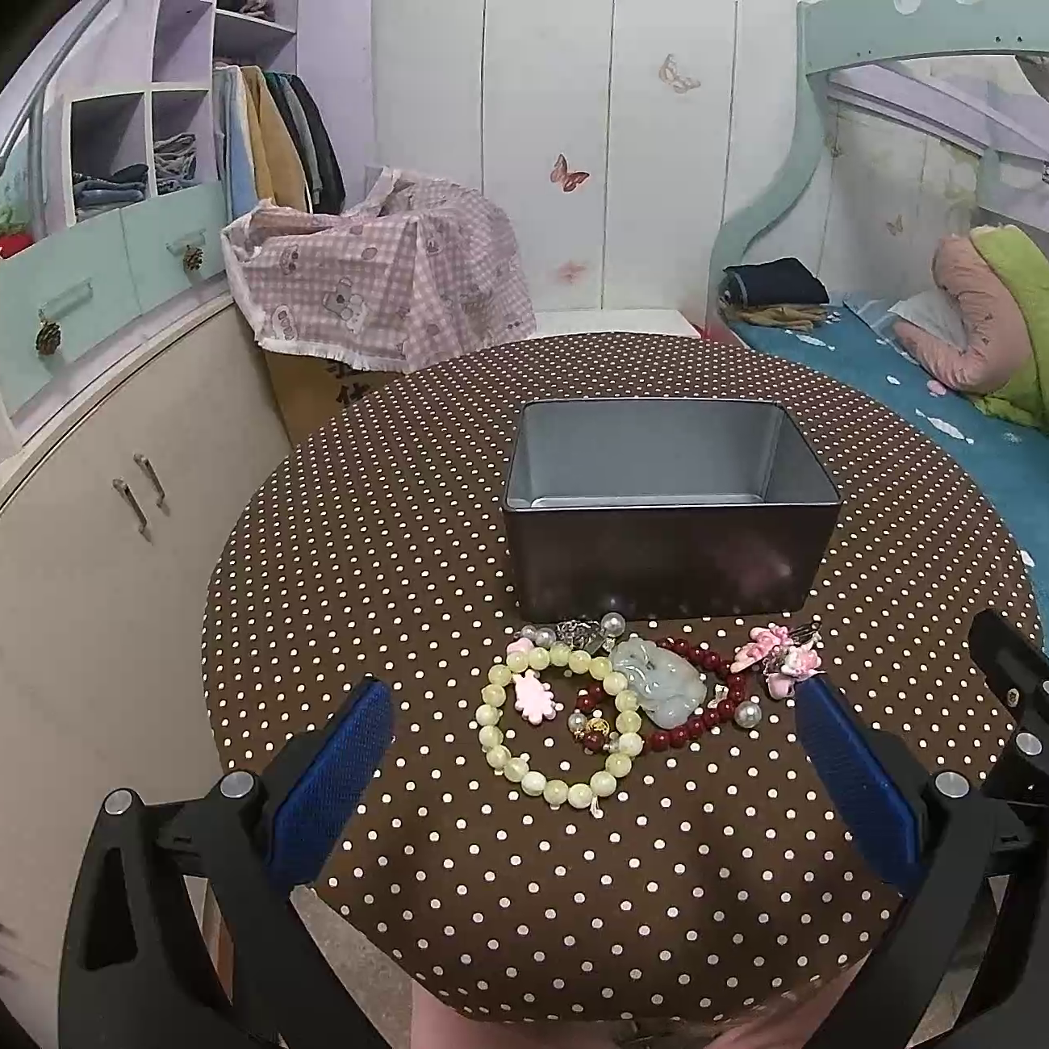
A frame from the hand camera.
> ok so the jade pendant near (658, 676) and the brown polka-dot cloth near (404, 516), which one is further away from the camera in this shot
the brown polka-dot cloth
> Report the longest visible dimension of the jade pendant near (658, 676).
0.043 m
